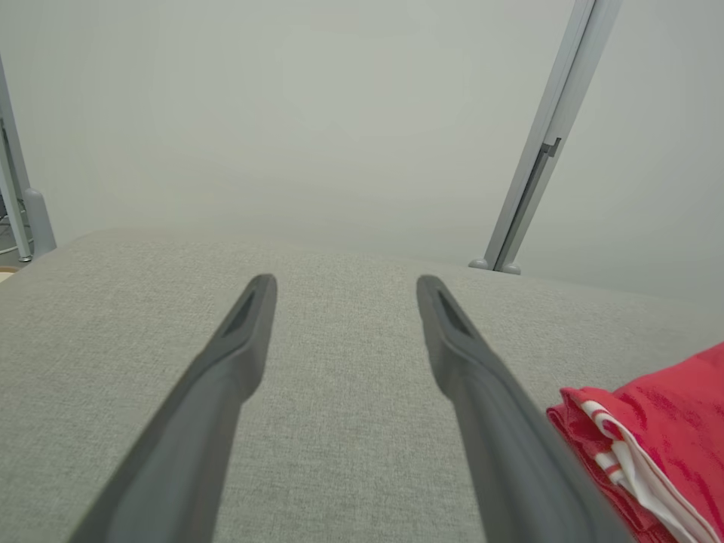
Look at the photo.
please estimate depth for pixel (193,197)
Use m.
approx. 0.764 metres

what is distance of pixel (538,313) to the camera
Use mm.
approx. 395 millimetres

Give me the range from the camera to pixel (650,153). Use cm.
approx. 66.0 centimetres

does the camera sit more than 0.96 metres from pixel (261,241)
no

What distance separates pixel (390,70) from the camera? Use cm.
approx. 61.5 centimetres

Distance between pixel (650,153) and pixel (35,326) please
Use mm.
approx. 913 millimetres

